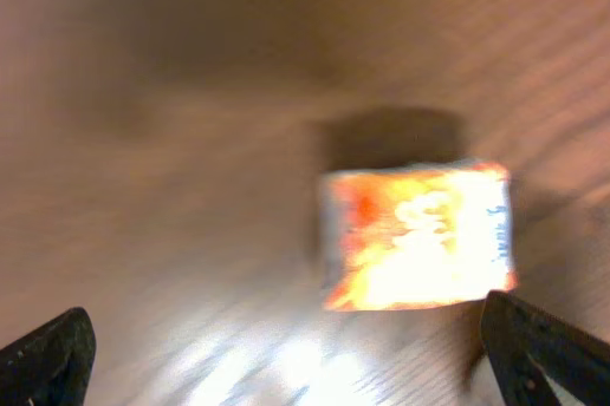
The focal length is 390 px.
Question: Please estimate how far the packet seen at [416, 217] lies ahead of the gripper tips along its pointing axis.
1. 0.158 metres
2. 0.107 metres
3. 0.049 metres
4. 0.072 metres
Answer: 3

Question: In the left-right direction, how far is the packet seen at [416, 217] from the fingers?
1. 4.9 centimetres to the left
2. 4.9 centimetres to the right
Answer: 2

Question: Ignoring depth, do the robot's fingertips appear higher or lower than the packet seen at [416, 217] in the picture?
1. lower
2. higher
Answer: 1

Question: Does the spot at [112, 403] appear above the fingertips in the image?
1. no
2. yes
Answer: 1

